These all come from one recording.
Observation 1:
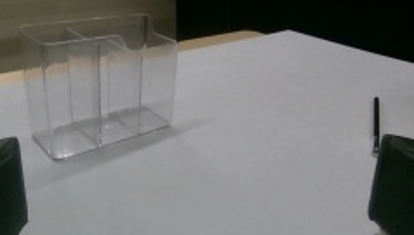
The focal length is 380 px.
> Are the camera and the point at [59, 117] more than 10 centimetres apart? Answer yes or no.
yes
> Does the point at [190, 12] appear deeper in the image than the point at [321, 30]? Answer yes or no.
yes
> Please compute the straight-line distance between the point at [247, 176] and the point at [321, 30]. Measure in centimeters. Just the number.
111.4
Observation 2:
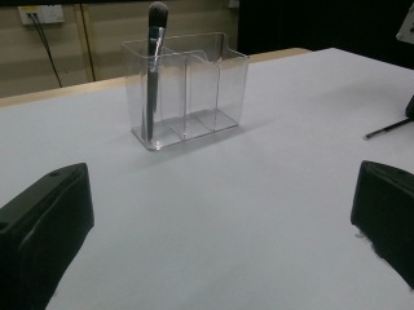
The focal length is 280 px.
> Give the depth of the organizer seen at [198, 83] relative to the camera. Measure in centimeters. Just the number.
28.5
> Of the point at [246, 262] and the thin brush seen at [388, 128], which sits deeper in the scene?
thin brush seen at [388, 128]
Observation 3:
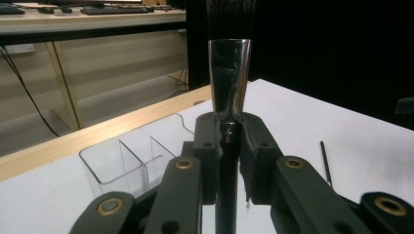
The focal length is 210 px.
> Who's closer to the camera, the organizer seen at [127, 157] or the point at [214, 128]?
point at [214, 128]
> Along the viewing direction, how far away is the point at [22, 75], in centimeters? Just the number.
109.7
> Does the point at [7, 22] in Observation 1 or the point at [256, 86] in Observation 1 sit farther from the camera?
point at [7, 22] in Observation 1
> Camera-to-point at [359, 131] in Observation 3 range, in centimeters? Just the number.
47.2
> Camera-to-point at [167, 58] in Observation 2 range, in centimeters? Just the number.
25.0
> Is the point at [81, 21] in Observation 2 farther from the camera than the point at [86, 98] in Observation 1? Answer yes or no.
yes
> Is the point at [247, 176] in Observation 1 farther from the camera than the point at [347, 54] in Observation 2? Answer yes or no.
no
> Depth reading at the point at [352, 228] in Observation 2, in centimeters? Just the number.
22.8
